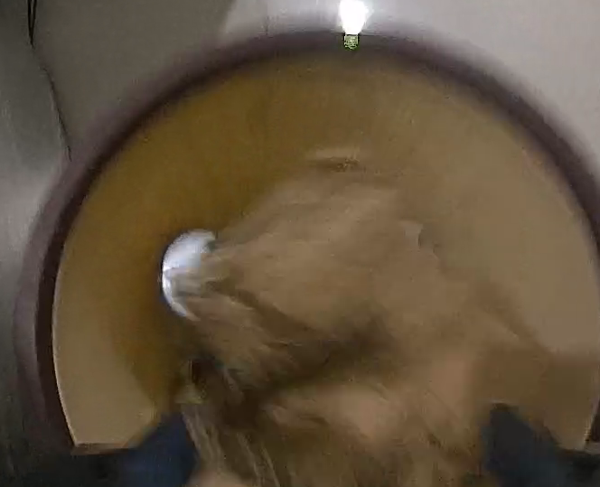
How far is the spot at pixel (200, 59) from me, looking through this camera? Measure in centimeters. Number only.
25.3

If I'm looking through this camera, how far away is the spot at pixel (426, 179)? Measure in centimeters. Number only.
35.0

So which is further, the spot at pixel (400, 106) or the spot at pixel (7, 220)?
spot at pixel (7, 220)

Is the spot at pixel (465, 15) less than 100 centimetres away from where the picture was taken? (Y/N)
Y

